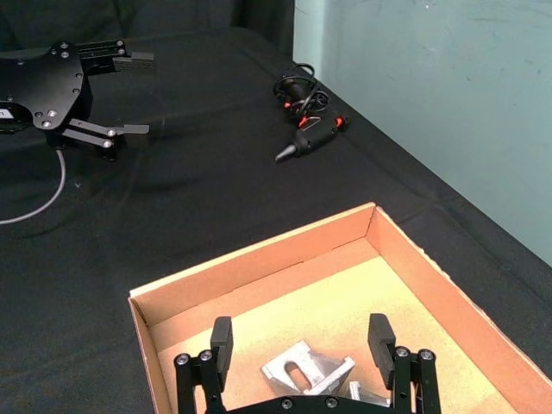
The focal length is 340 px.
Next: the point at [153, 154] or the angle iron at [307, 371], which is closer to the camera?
angle iron at [307, 371]
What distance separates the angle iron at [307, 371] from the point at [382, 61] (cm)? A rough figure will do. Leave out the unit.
74
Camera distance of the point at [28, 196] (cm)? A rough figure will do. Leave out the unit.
33
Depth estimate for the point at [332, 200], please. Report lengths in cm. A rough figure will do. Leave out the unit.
34
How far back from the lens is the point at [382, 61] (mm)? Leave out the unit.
772
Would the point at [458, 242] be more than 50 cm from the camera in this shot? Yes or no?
No.
